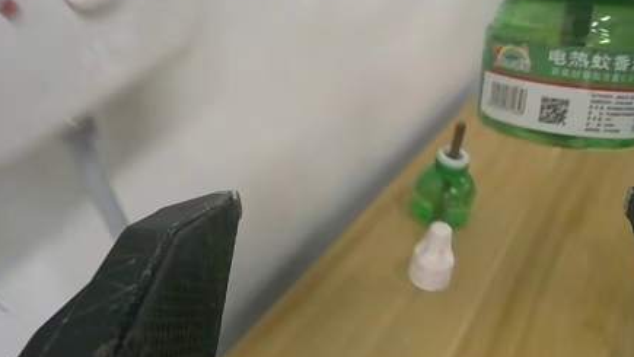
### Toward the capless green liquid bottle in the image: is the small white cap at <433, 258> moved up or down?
up

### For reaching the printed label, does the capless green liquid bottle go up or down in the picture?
down

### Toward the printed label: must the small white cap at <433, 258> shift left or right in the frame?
right

